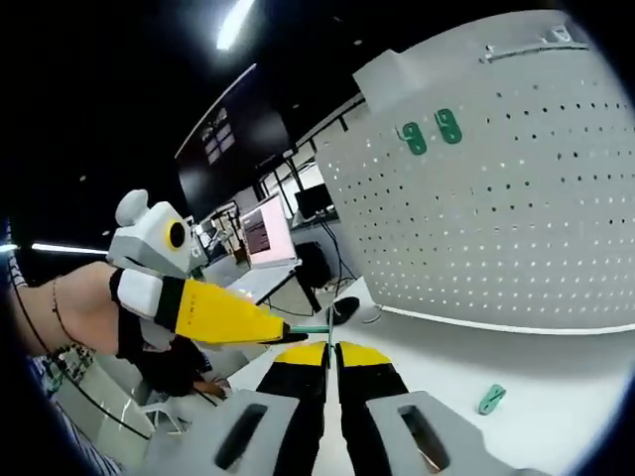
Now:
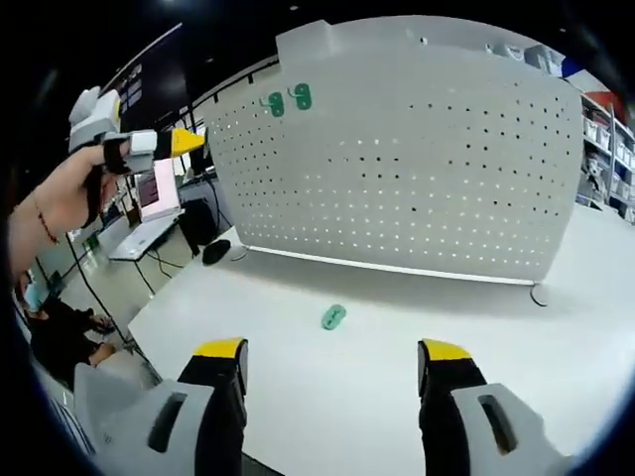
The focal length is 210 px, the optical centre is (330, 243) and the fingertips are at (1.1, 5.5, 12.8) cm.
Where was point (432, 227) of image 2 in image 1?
[578, 281]
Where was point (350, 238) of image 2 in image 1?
[495, 300]
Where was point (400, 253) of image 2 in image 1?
[544, 313]
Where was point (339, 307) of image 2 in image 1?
[497, 386]
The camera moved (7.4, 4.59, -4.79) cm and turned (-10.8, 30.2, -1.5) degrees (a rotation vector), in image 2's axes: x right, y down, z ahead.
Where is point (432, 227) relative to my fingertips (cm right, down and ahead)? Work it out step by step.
Match in image 1: (578, 281)
Lens distortion: too large to triangulate
Estimated depth ≈ 30.1 cm
Right of the camera ≈ 15.9 cm
Down from the camera ≈ -2.6 cm
From the fingertips = (right, down, depth) - fingertips = (15.9, -2.6, 30.1) - (1.1, 5.5, 12.8) = (14.8, -8.1, 17.3) cm
Is that point where the fingertips would close? no
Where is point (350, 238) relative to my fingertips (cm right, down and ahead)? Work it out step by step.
Match in image 1: (495, 300)
Lens distortion: too large to triangulate
Estimated depth ≈ 37.9 cm
Right of the camera = (x - centre x) * depth / focal length = (350 - 330) * 37.9 / 210 = 3.6 cm
Down from the camera = (y - centre y) * depth / focal length = (238 - 243) * 37.9 / 210 = -0.9 cm
From the fingertips = (right, down, depth) - fingertips = (3.6, -0.9, 37.9) - (1.1, 5.5, 12.8) = (2.5, -6.4, 25.1) cm
Is that point where the fingertips would close? no
